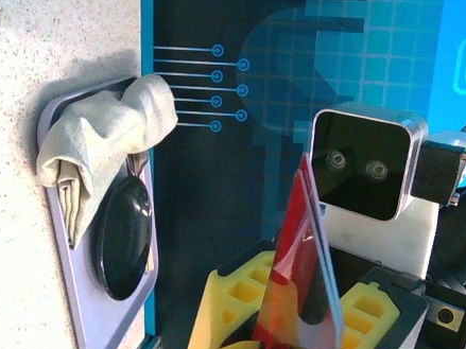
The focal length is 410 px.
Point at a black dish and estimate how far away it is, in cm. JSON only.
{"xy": [124, 239], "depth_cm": 50.6}
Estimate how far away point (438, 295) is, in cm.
17.4
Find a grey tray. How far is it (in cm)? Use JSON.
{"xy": [93, 306], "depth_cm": 45.3}
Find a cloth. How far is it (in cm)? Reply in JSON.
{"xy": [102, 137], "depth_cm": 37.0}
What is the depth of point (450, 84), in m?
0.595
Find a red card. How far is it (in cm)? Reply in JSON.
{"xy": [299, 264], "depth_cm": 7.7}
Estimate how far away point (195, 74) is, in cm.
62.0
